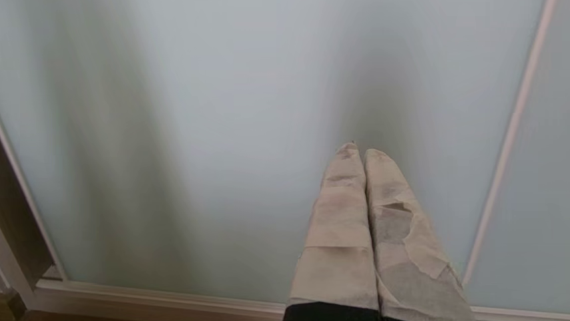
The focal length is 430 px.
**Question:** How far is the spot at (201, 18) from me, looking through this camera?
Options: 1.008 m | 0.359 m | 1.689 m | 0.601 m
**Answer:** 0.601 m

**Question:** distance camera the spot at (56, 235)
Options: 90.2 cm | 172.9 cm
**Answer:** 90.2 cm

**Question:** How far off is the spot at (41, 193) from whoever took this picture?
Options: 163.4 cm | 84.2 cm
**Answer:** 84.2 cm

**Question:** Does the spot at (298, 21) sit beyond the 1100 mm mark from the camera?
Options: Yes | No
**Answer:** No

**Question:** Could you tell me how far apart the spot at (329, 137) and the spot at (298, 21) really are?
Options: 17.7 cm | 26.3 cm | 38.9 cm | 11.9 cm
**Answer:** 17.7 cm

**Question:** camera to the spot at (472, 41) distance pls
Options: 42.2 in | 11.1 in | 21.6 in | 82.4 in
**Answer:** 21.6 in

